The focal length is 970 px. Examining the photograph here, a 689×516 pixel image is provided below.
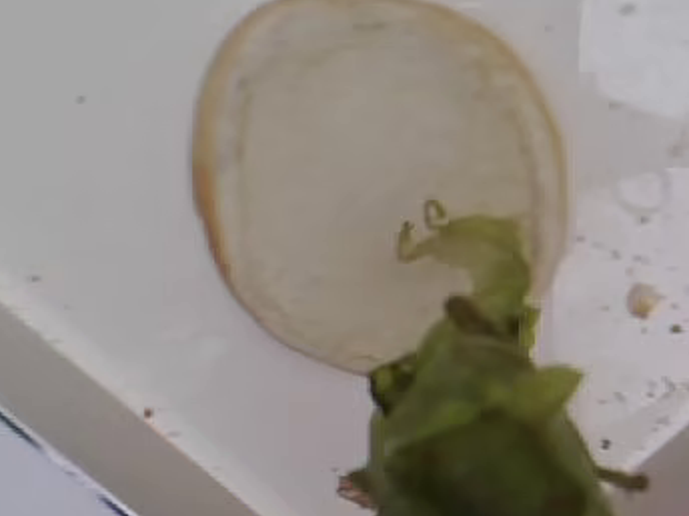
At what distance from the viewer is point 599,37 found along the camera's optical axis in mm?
228

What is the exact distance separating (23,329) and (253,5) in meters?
0.108

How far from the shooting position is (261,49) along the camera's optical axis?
0.752ft

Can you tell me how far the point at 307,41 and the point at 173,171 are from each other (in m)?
0.052

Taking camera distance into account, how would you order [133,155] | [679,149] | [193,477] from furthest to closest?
1. [193,477]
2. [133,155]
3. [679,149]

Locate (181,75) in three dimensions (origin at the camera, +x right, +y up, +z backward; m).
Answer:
(-0.039, 0.045, -0.248)

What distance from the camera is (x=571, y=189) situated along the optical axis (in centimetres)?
23.8

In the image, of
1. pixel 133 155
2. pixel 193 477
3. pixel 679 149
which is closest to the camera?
pixel 679 149

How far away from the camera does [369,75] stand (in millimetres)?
227

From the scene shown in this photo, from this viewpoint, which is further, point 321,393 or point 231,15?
point 321,393

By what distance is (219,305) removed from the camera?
26.4 cm

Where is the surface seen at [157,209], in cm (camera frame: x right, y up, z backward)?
(-4.8, 1.2, -25.9)

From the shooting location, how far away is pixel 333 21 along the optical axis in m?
0.225

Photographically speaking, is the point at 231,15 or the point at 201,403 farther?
the point at 201,403

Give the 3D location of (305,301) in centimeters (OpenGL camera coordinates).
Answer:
(-1.0, -1.1, -24.5)

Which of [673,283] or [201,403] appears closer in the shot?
[673,283]

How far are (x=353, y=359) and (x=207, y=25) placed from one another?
0.291ft

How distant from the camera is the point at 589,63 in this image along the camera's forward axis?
23.0cm

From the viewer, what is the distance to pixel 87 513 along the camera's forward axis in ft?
0.966

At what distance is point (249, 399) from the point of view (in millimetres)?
271

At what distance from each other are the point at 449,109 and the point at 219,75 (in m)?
0.054

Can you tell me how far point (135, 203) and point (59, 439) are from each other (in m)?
0.064

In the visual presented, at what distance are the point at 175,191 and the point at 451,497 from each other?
17.1 centimetres
